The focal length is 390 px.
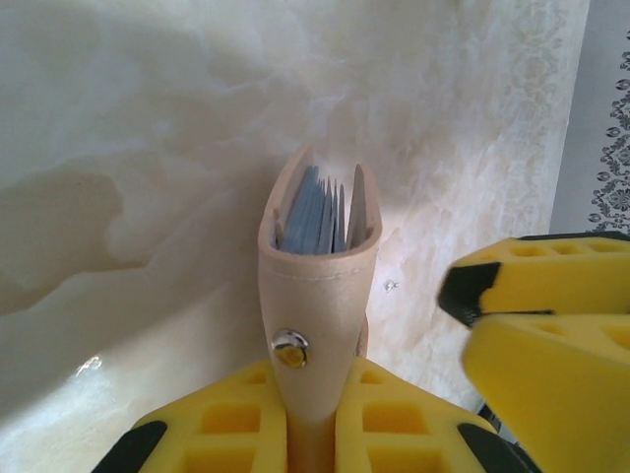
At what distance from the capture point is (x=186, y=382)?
0.12 meters

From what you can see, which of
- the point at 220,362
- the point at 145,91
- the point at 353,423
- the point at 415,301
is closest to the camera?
the point at 353,423

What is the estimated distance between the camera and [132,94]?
0.293ft

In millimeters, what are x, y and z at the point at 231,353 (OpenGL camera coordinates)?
(-25, -38, -128)

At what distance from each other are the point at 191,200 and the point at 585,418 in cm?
10.0

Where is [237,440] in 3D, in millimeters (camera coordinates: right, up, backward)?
(-11, -30, -58)

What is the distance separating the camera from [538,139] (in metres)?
0.39

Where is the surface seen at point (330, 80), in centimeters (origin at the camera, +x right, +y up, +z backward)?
(0.8, 5.7, -13.9)

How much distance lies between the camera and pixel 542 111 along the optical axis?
382mm

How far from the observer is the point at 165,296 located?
106mm

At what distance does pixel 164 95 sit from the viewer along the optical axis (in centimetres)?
9.5

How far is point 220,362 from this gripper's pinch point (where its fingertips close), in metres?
0.04

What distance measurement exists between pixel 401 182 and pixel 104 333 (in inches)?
5.74

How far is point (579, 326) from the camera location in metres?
0.08

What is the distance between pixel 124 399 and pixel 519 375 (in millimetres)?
97

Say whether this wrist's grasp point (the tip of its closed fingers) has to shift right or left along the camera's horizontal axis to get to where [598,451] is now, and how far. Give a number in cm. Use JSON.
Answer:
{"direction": "right", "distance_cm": 5.1}

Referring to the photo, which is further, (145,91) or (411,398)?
(145,91)

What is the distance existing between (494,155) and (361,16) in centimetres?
19.2

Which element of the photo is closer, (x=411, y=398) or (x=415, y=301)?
(x=411, y=398)

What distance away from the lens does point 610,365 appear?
2.66 inches

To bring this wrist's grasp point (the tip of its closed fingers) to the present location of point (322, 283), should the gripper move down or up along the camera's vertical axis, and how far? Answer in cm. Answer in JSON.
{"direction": "up", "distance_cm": 2.8}

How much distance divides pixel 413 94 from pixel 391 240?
0.07m

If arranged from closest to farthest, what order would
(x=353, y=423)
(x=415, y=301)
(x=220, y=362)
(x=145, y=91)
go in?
(x=353, y=423), (x=145, y=91), (x=220, y=362), (x=415, y=301)

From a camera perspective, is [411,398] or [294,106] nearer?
[411,398]

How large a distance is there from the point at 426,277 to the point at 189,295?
16.6cm

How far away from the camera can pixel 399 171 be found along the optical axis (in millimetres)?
189

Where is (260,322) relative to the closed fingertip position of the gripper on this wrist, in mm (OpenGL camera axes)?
(-18, 5, -42)
